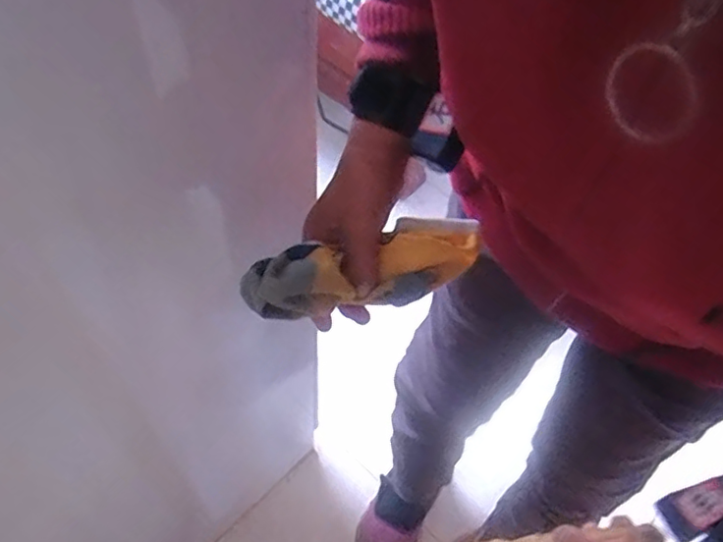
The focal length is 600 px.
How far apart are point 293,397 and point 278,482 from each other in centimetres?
14.6

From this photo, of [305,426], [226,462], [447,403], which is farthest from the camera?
[305,426]

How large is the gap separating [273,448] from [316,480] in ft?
0.324

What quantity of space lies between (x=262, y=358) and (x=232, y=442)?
14.2 centimetres

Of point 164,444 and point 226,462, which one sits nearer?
point 164,444

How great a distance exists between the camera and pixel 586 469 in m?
0.661

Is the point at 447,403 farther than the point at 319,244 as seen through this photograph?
Yes

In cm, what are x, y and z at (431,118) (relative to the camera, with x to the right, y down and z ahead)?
(4.6, -10.0, 39.3)

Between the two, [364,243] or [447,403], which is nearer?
[364,243]

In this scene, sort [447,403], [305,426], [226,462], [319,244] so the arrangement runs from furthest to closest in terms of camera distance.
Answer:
[305,426]
[226,462]
[447,403]
[319,244]

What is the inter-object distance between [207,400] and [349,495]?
316 mm

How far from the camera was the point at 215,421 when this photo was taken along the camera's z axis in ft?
3.094

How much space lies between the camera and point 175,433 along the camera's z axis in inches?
34.66

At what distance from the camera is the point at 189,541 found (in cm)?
91.6

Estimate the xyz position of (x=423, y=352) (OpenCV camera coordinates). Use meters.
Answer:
(0.071, 0.093, 0.684)

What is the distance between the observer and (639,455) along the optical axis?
2.009 feet

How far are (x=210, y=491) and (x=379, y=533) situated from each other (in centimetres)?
27.9

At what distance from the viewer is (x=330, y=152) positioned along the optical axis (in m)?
0.507

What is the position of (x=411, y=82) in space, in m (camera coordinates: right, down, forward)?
(0.034, -0.129, 0.410)

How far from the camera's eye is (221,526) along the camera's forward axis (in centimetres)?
96.4

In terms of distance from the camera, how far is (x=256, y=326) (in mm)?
986

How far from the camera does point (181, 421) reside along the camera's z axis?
0.888 m

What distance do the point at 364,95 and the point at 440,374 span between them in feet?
1.165
